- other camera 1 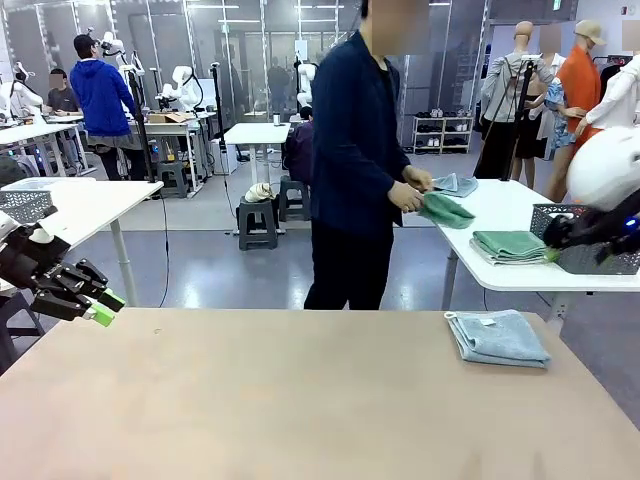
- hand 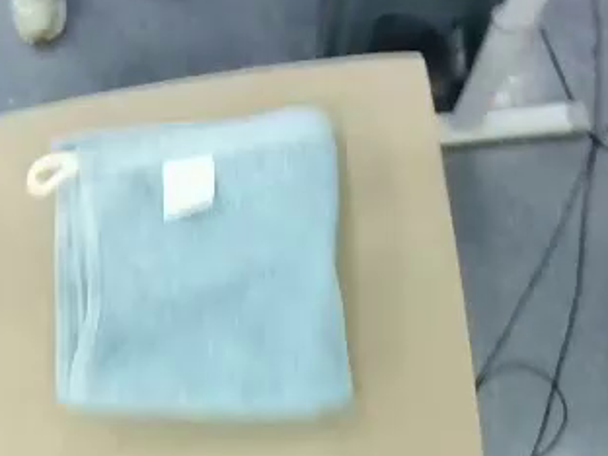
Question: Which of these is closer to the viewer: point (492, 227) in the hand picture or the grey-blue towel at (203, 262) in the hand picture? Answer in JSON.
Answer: {"estimate": "grey-blue towel at (203, 262) in the hand picture"}

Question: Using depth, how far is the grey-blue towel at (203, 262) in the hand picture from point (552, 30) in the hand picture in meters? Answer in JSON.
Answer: {"estimate_m": 1.24}

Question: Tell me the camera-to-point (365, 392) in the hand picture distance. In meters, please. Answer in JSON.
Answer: {"estimate_m": 0.40}

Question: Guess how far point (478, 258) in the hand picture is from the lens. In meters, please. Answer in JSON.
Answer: {"estimate_m": 1.31}

